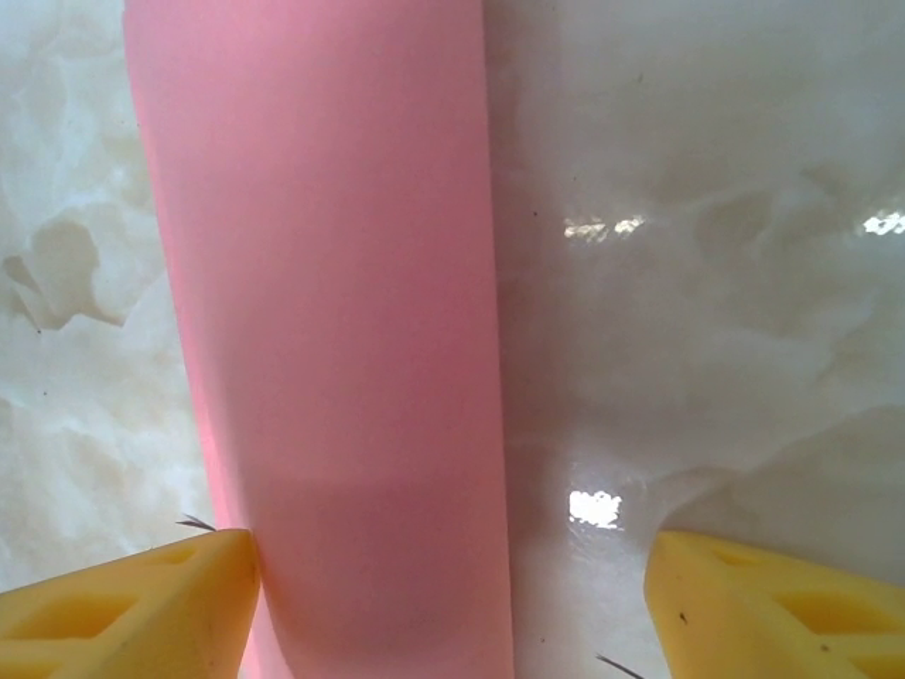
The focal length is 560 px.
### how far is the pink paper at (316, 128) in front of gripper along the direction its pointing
About 14 mm

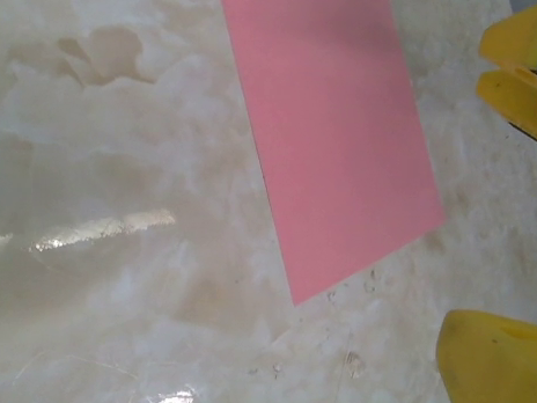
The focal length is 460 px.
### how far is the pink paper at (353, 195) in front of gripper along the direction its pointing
About 182 mm

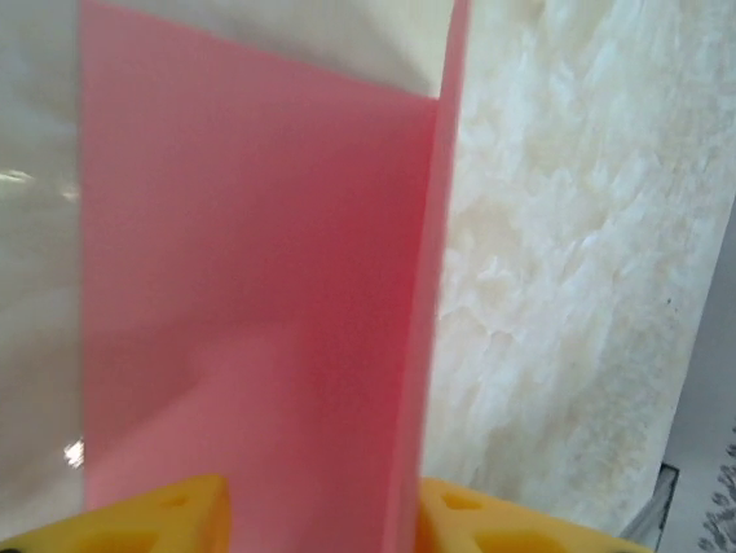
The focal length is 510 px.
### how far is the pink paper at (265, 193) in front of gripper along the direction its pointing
About 46 mm

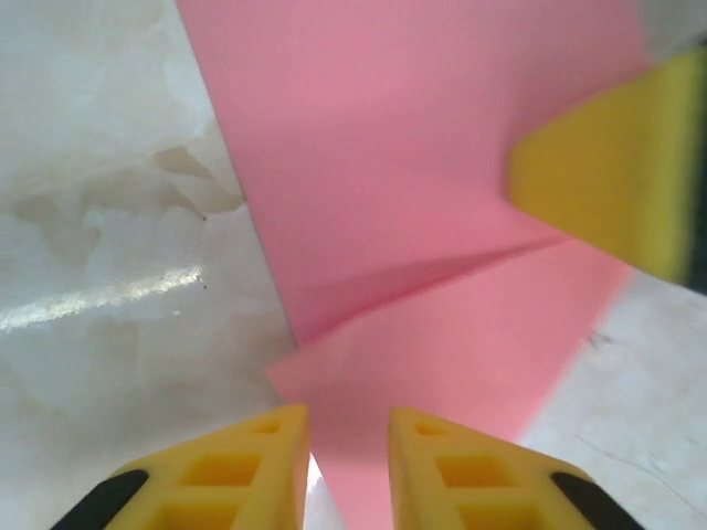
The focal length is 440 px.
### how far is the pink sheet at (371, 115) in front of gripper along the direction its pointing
About 64 mm

